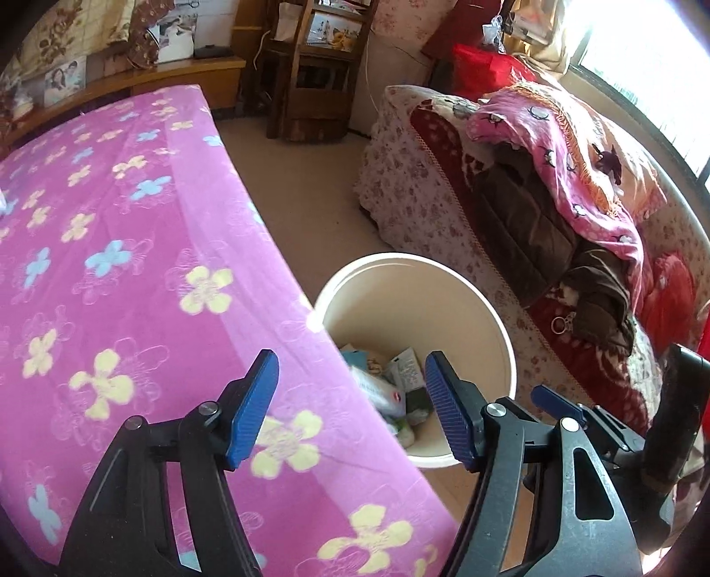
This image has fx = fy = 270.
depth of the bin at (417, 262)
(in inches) 14.3 in
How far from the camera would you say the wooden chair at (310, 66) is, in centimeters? 102.7 cm
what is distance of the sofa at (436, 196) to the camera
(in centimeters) 63.8 cm
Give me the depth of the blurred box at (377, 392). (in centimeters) 38.8 cm
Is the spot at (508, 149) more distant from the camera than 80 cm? no
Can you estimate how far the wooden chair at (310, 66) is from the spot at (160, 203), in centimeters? 133.9 cm
